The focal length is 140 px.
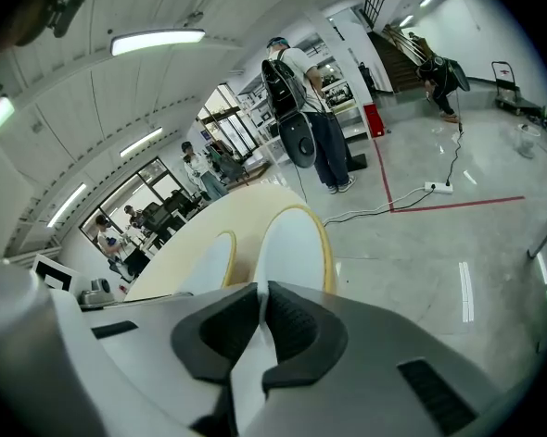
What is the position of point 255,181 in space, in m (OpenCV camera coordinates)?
(-0.473, -0.994, 3.611)

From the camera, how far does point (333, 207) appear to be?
1.334 metres

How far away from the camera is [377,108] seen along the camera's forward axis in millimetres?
1563

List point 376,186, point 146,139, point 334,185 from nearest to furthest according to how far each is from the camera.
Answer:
1. point 376,186
2. point 334,185
3. point 146,139

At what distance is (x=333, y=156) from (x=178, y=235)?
54.39 inches

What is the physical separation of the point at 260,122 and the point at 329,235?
113.72 inches

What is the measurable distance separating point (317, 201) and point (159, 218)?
2.494 metres

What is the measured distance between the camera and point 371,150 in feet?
5.448

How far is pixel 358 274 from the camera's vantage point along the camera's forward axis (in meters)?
0.784

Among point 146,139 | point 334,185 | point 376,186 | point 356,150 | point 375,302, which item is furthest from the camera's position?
point 146,139

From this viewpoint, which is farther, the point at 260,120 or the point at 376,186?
the point at 260,120

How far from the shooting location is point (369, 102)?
1687 mm

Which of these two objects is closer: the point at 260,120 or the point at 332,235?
the point at 332,235

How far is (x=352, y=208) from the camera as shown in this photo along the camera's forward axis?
118.8 cm

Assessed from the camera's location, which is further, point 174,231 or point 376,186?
point 174,231

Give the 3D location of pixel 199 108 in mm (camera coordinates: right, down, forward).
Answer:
(-2379, -3637, 3526)

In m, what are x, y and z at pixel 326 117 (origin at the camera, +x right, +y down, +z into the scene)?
(0.458, -0.837, 0.984)

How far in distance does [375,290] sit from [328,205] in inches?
36.07

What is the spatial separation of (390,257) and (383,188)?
72.1cm

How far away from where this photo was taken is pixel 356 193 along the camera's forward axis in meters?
1.294

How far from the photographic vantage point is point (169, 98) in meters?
2.135

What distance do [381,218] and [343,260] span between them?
17.61 inches

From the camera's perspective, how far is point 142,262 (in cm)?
195.0
